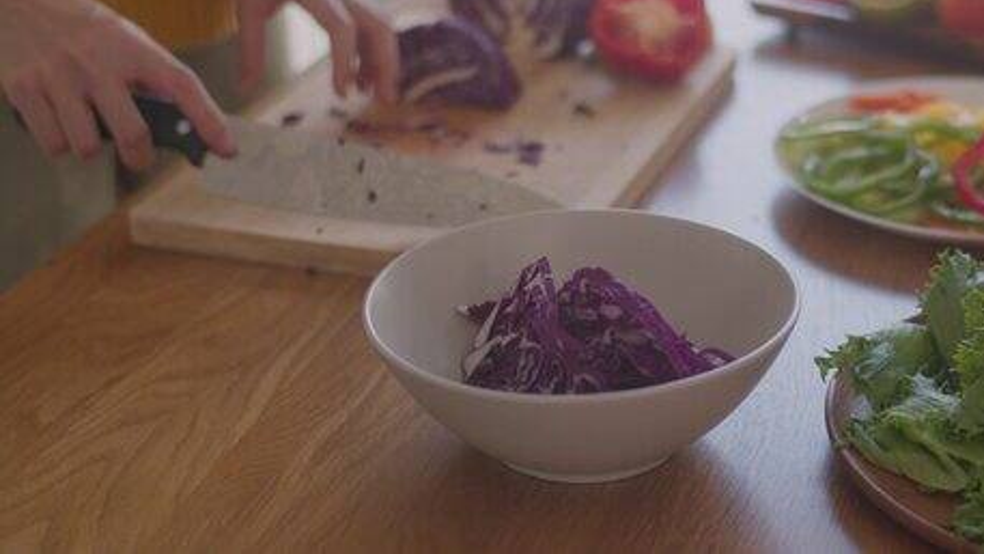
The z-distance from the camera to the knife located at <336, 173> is 141 cm.
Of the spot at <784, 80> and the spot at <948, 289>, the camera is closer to the spot at <948, 289>.
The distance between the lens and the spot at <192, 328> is 132 cm.
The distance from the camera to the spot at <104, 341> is 130 cm.
